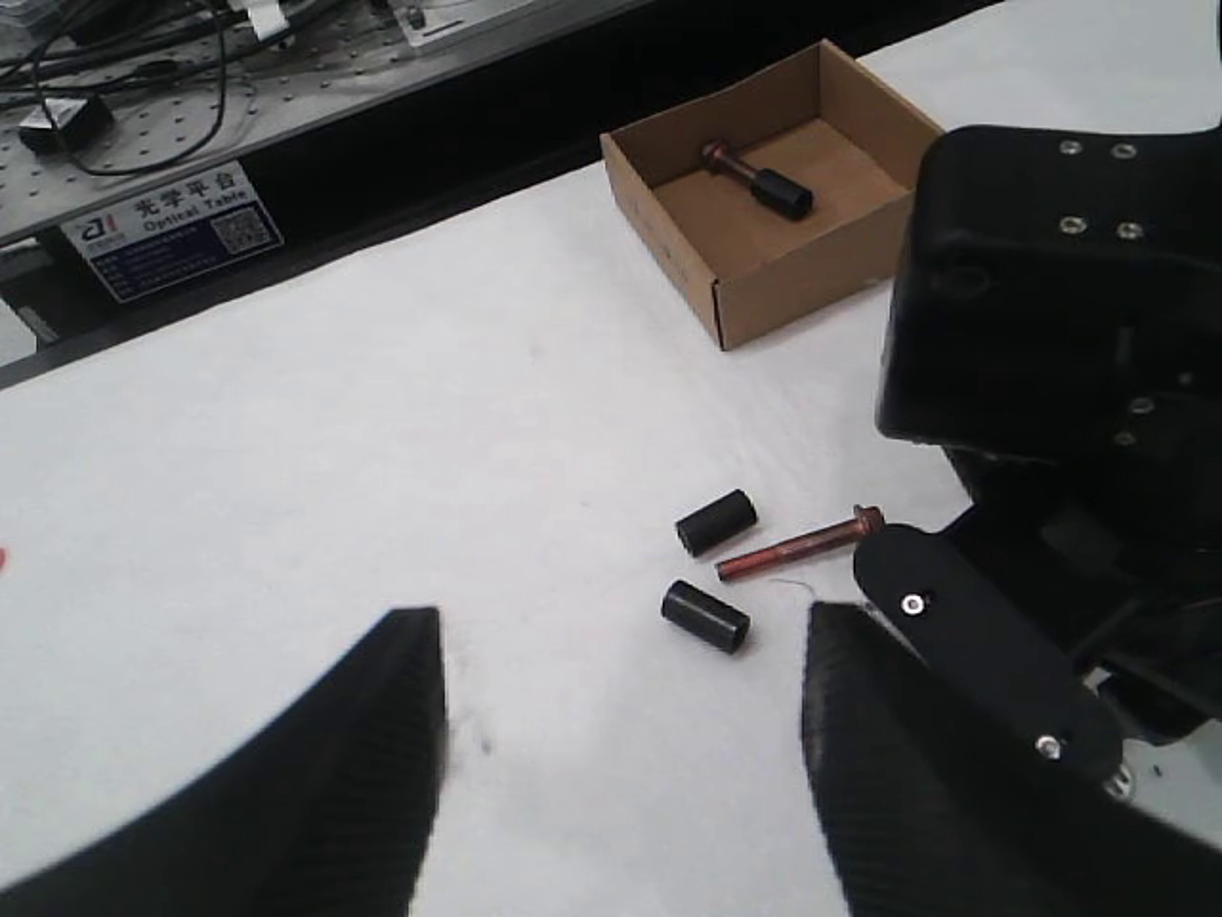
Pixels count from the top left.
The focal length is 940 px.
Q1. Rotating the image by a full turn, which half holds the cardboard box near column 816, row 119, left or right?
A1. right

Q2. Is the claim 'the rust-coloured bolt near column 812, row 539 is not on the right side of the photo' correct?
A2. no

